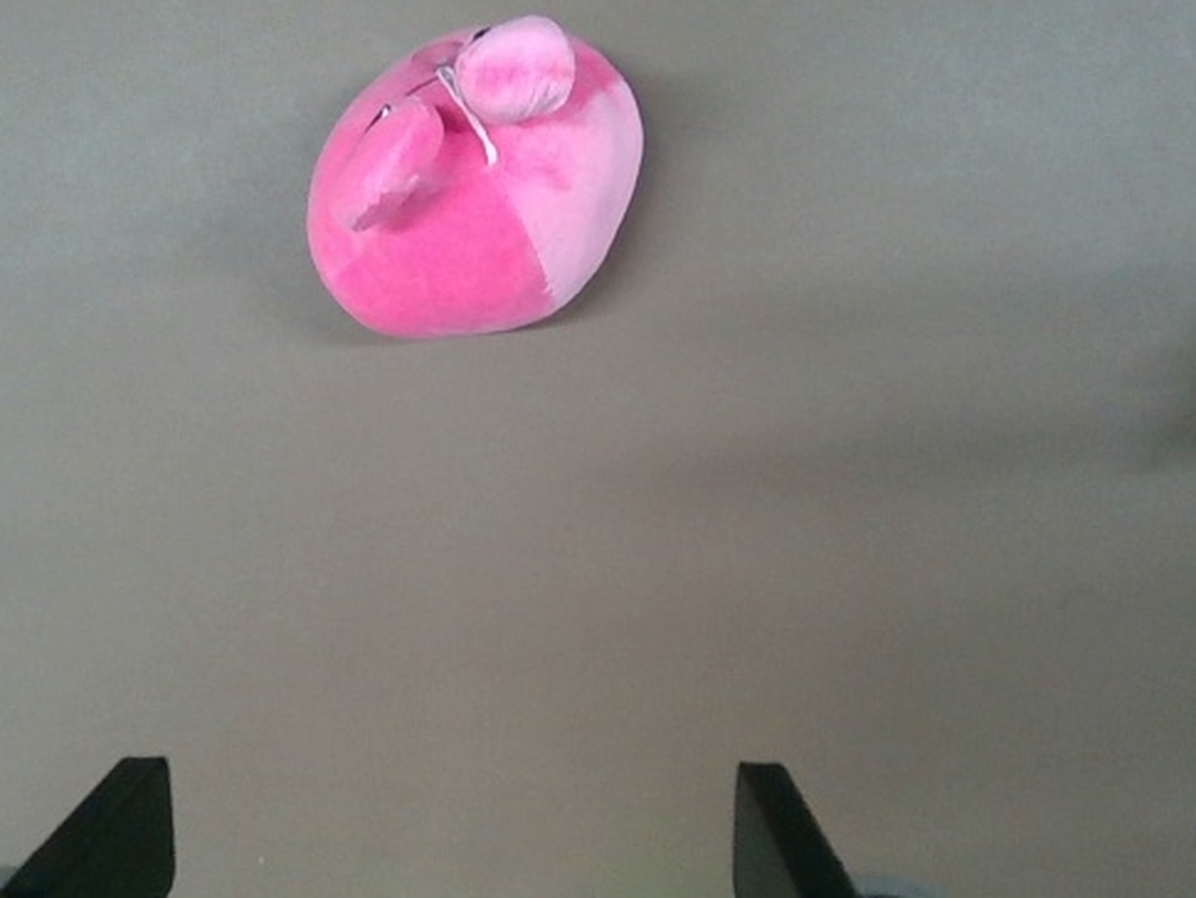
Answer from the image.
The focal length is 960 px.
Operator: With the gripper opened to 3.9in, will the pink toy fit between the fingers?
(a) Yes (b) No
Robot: b
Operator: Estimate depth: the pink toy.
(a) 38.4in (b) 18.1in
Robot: b
